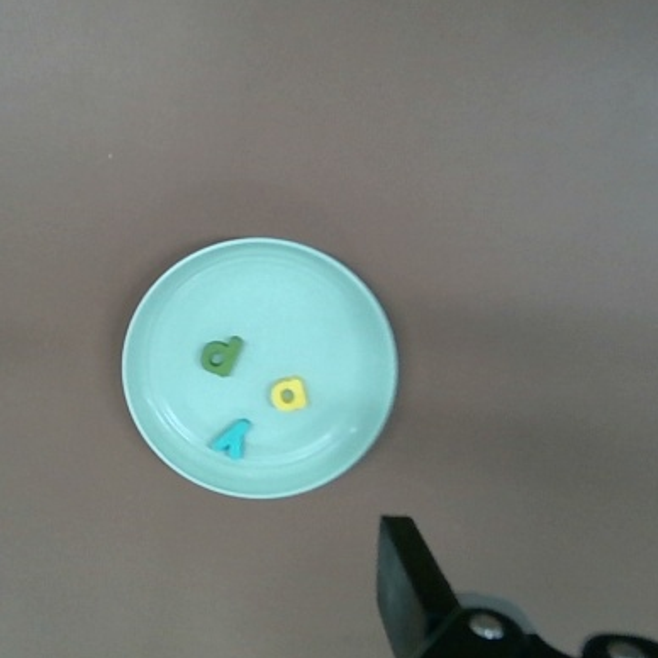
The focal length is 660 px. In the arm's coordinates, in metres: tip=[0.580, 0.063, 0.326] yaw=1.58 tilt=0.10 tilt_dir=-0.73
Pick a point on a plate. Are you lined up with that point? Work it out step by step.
Plate: pixel (307, 321)
Spot straight below the gripper: (246, 287)
Error right in the image ≈ 0.046 m
Error up in the image ≈ -0.025 m
Image right, in the arm's axes = (cos(yaw), sin(yaw)) = (cos(1.58), sin(1.58)) = (-0.009, 1.000)
Image up, in the arm's axes = (-sin(yaw), cos(yaw)) = (-1.000, -0.009)
Move = error right × image right + error up × image up = 0.046 × (-0.009, 1.000) + (-0.025) × (-1.000, -0.009) = (0.025, 0.046) m
Goal = tip + move = (0.580, 0.063) + (0.025, 0.046) = (0.605, 0.109) m
Distance to move = √(0.025² + 0.046²) = 0.052 m
Lined up (within 0.02 m)? 0.052 ≥ 0.02, so no
